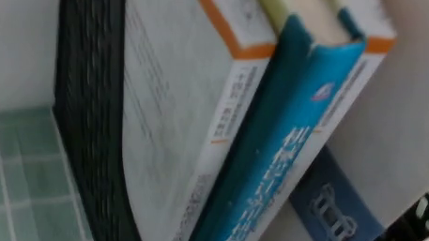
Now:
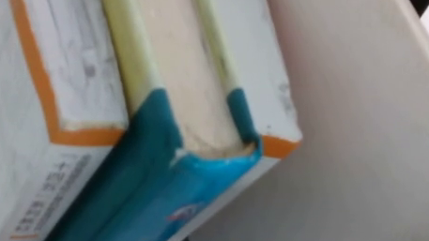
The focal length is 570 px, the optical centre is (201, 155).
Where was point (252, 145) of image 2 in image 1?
[359, 38]
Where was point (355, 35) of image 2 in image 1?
out of view
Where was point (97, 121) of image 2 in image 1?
[258, 41]
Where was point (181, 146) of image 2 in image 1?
[313, 42]
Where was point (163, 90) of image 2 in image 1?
[295, 13]
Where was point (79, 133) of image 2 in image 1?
[249, 50]
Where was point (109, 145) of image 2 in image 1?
[267, 57]
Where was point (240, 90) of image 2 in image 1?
[346, 7]
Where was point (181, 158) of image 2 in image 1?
[314, 48]
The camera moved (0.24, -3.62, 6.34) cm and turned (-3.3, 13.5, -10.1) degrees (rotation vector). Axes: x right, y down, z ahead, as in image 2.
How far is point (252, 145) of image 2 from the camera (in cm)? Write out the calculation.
Match in image 1: (359, 38)
Lens distortion: small
Without the rotation = (359, 38) rotated by (3.3, -13.5, 10.1) degrees = (243, 26)
Parallax in y = 26 - 145 = -119 px
Pixels from centre = 26 - 155 = -129 px
Depth = (focal length * move down - pixels from centre * move ahead) / parallax = (570 * (-3.62) - (-129) * 6.34) / (-119) = (-2063.4 - (-817.86)) / (-119) = -1245.54 / (-119) = 10.5 cm
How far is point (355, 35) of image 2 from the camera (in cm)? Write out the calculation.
Match in image 1: out of view, so can't triangulate
Estimated depth ~ 12.6 cm
